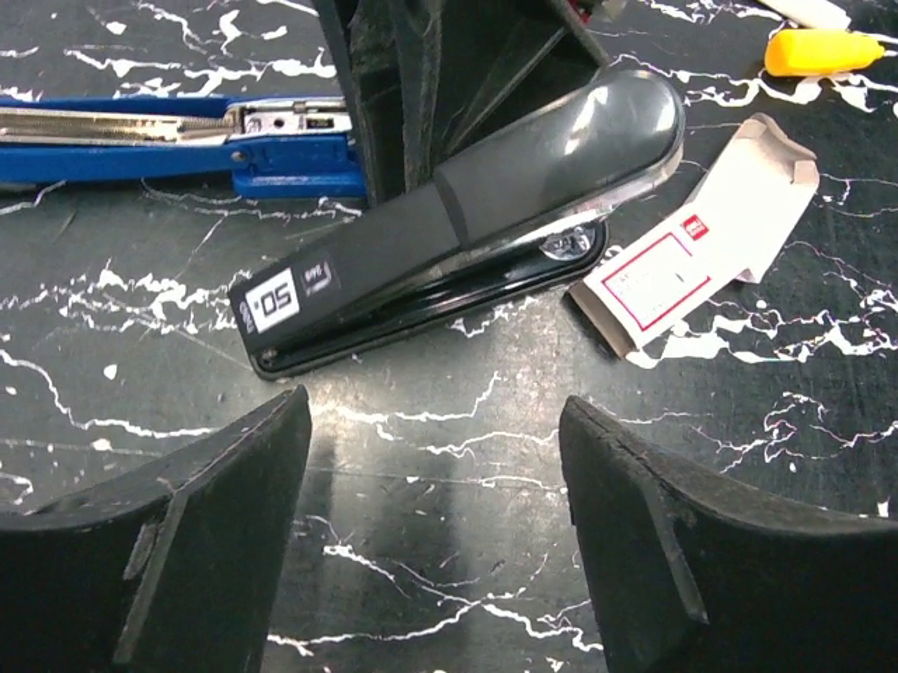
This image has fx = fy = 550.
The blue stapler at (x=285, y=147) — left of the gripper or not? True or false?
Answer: True.
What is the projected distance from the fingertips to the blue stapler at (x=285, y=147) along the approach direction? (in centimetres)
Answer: The blue stapler at (x=285, y=147): 10.8 centimetres.
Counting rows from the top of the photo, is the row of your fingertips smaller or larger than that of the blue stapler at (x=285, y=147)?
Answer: The row number is larger for the fingertips.
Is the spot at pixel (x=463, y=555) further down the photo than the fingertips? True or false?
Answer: True.
